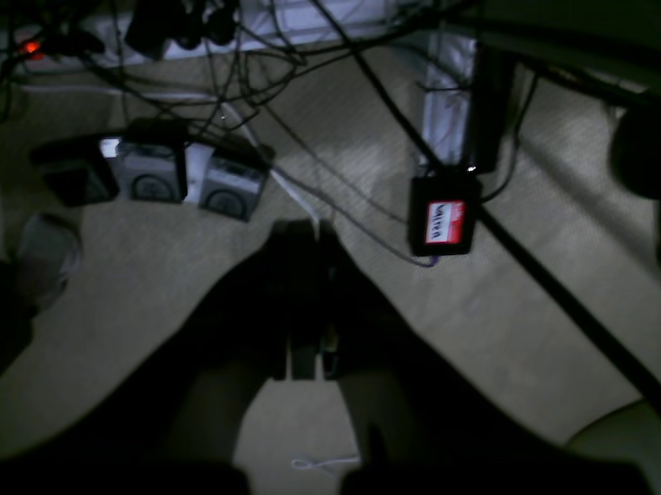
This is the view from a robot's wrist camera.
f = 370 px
Please compute the straight-line distance between the surface at (54, 129) and the surface at (548, 375). 42.2 inches
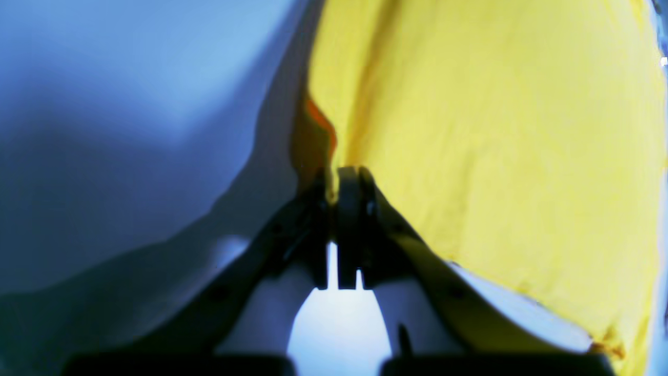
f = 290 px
Please compute the straight-line distance between the surface at (344, 332) and the surface at (47, 358). 4.5 inches
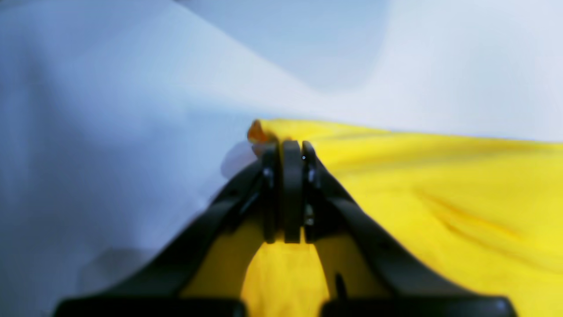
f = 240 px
Please compute the straight-line distance between the surface at (57, 189) and the surface at (238, 18). 8.4 inches
